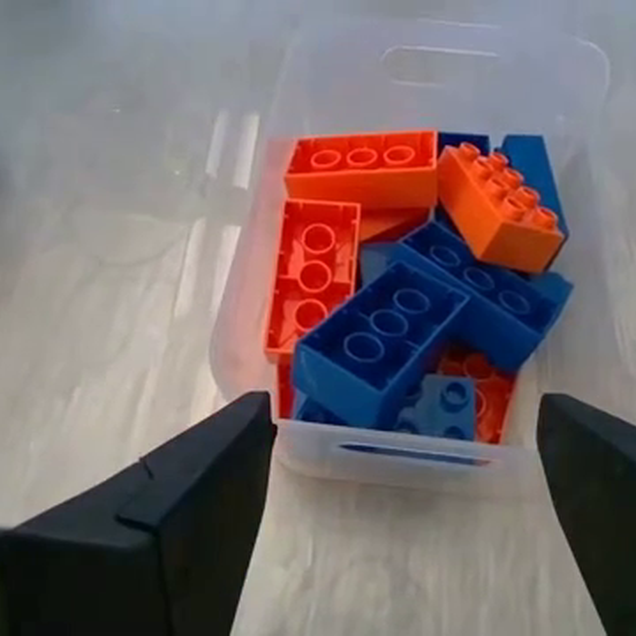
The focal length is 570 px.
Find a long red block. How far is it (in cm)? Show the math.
Position in the image: (373, 170)
Edge pixels: (288, 169), (435, 169)
Apparent span = 435 − 288 = 147 px
True span ≈ 6.3 cm
Depth = focal length × true span ÷ apparent span = 570 × 6.3 ÷ 147 = 24.4 cm
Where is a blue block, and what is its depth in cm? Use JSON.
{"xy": [364, 354], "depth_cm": 18.5}
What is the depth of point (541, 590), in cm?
21.8
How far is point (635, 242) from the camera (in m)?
0.30
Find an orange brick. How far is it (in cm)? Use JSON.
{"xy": [502, 219], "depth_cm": 21.7}
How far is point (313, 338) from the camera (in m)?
0.18
